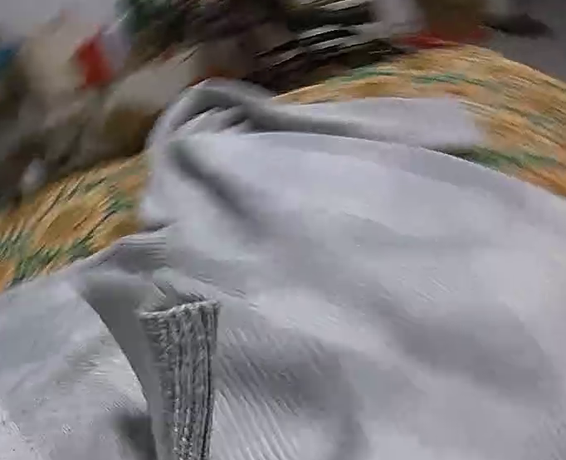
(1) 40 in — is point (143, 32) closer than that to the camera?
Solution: No.
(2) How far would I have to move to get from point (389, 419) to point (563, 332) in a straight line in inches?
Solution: 3.4
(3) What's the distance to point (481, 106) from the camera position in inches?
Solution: 16.3
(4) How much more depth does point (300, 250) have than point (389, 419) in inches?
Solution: 3.1
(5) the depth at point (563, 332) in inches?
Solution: 7.4
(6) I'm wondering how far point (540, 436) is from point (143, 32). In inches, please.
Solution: 82.9
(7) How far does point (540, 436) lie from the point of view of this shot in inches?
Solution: 6.2
